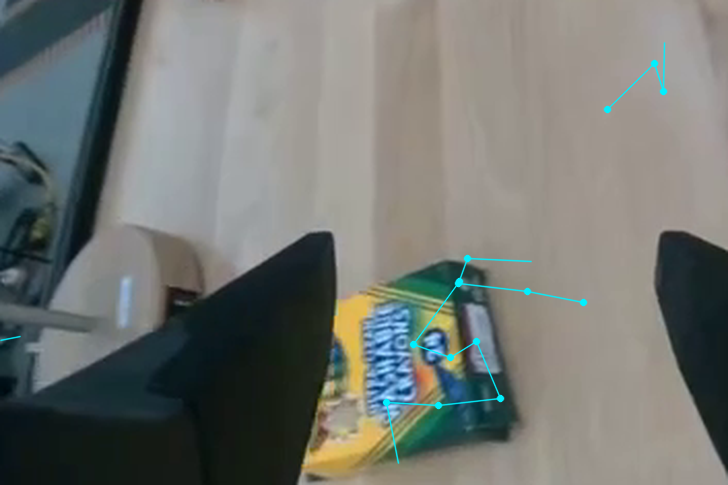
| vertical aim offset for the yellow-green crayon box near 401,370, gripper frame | 13.4 centimetres down |
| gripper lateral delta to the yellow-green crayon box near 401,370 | 2.7 centimetres to the left |
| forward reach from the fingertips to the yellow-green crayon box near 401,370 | 14.3 centimetres |
